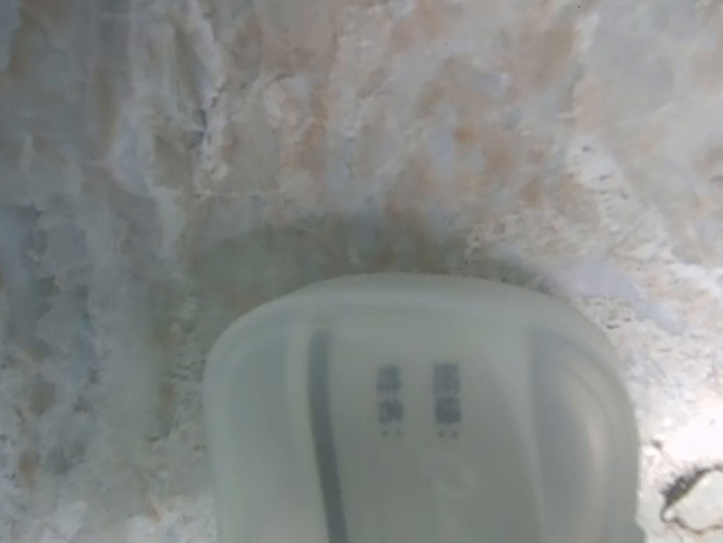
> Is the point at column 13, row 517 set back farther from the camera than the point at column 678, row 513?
yes
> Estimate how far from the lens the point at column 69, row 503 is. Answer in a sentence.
Its depth is about 13.2 cm.
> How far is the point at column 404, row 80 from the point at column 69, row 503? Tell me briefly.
11.6 cm
